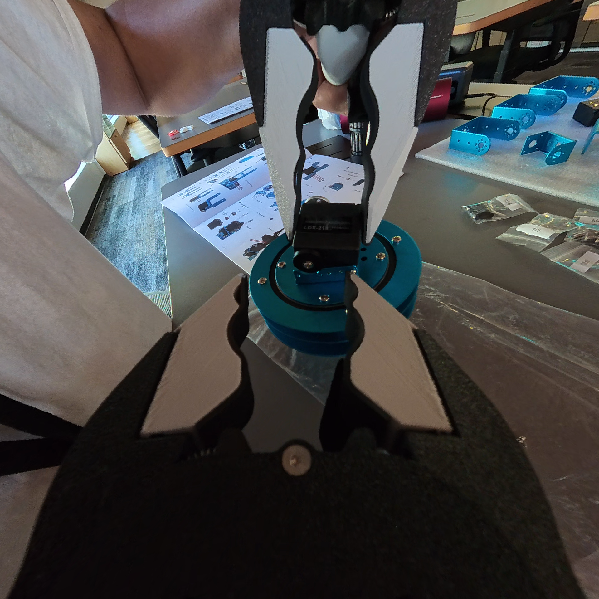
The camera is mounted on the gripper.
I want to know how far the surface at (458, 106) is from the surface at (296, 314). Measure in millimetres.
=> About 624mm
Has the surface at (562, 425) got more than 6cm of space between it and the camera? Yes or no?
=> Yes
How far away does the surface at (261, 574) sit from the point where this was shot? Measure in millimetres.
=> About 38mm
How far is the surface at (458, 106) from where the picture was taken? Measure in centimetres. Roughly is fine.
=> About 51cm
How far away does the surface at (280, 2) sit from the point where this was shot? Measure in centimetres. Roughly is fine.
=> About 12cm
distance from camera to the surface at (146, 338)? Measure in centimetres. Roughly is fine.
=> About 23cm
